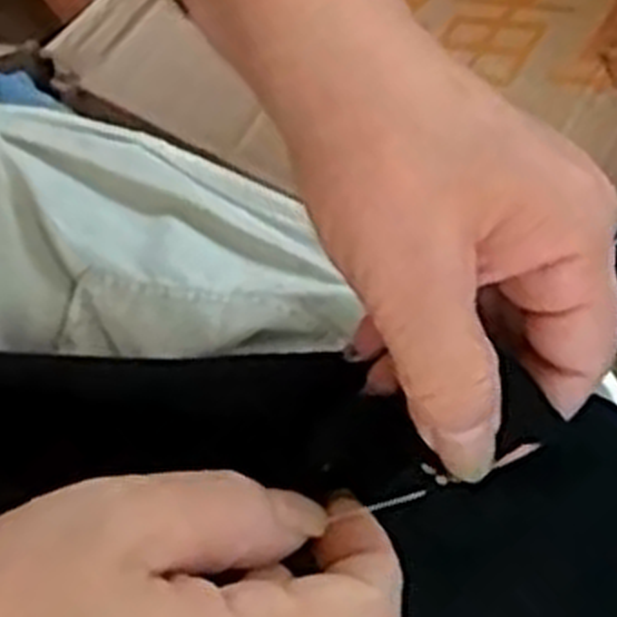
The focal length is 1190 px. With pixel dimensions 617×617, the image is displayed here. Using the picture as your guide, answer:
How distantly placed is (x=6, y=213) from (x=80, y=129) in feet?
0.167

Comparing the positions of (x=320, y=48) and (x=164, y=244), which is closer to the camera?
(x=320, y=48)

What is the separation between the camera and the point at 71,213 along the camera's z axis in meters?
0.436

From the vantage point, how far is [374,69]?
0.278 meters

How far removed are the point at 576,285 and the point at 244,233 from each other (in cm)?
16.5

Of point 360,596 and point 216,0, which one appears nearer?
point 360,596

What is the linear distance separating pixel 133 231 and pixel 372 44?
0.171m

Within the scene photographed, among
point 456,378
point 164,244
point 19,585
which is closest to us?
point 19,585

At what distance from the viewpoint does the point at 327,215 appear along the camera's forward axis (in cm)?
28.1

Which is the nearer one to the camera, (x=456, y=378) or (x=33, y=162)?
(x=456, y=378)

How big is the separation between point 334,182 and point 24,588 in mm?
111

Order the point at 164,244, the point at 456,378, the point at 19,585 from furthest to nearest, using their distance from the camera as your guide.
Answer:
the point at 164,244 → the point at 456,378 → the point at 19,585

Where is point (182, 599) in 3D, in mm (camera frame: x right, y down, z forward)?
(-26, 61, 257)

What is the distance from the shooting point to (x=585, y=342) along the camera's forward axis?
0.295 meters

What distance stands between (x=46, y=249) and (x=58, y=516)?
17.0 cm

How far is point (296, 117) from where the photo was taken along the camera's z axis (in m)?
0.286

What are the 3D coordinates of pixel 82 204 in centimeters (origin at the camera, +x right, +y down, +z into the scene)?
(-8.2, -3.8, 43.8)

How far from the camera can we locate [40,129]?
45.8 cm

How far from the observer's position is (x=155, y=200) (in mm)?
438

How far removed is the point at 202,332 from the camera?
38.2 centimetres

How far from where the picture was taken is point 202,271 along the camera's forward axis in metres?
0.405

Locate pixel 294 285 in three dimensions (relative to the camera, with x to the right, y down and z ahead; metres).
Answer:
(-0.004, -0.008, 0.396)
